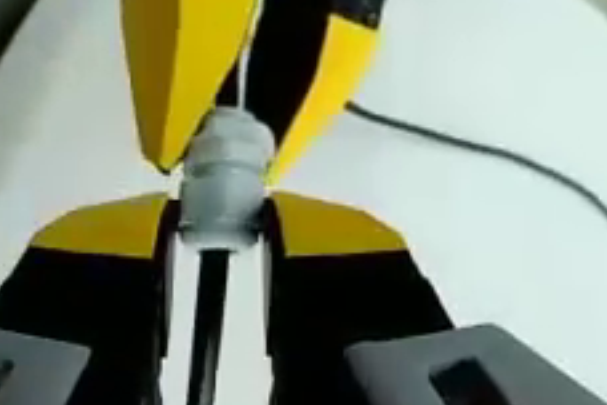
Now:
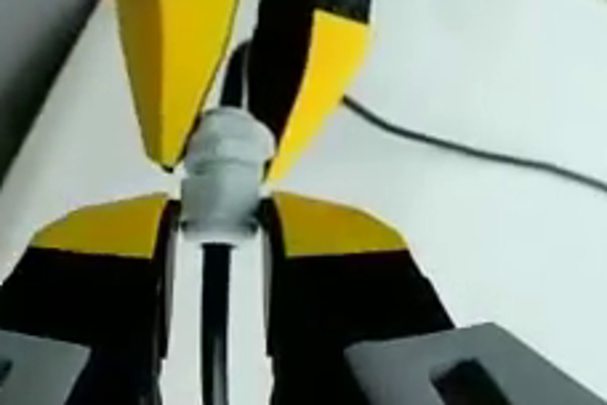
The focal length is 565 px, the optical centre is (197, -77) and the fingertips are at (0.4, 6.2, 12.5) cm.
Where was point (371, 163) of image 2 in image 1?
[337, 142]
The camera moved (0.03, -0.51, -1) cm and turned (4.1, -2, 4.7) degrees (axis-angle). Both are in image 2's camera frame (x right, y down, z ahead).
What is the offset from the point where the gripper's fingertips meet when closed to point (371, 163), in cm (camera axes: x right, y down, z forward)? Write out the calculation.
In image 1: (337, 142)
Lens distortion: too large to triangulate
Depth by eye ≈ 33.2 cm
Right of the camera ≈ 11.3 cm
Down from the camera ≈ 15.7 cm
From the fingertips = (right, down, depth) - fingertips = (11.3, 15.7, 33.2) - (0.4, 6.2, 12.5) = (10.9, 9.5, 20.7) cm
Between the fingers? no
